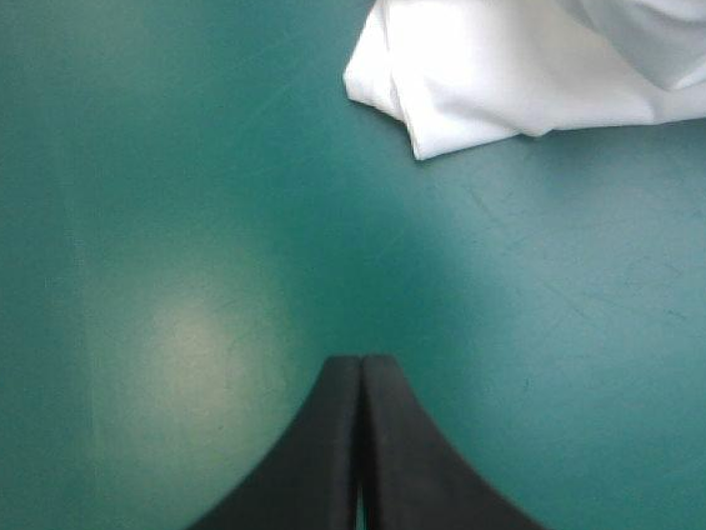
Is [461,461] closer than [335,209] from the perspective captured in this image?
Yes

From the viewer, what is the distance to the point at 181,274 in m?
0.306

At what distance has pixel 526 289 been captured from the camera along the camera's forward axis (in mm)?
284

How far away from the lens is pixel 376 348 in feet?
0.965

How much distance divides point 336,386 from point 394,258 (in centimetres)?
19.2

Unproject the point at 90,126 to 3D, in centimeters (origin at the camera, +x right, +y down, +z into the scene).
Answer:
(-13.0, -6.9, 30.8)

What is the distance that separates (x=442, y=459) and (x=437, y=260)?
21.0 cm

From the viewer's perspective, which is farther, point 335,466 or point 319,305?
point 319,305

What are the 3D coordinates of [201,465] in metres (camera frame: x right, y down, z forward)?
(-0.073, 0.097, 0.307)

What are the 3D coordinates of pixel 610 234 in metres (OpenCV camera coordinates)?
(0.116, -0.014, 0.278)

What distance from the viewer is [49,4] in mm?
306

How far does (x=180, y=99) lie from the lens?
30.0 centimetres

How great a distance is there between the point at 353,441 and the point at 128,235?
24.7 cm

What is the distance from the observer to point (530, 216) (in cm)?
28.2

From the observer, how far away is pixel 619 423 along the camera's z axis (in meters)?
0.282

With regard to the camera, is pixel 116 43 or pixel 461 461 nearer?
pixel 461 461

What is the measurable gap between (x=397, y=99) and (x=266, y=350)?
0.135 meters

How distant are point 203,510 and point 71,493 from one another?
0.217ft

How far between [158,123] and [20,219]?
3.41 inches

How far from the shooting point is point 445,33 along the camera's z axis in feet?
0.913

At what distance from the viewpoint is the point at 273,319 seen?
0.300 meters
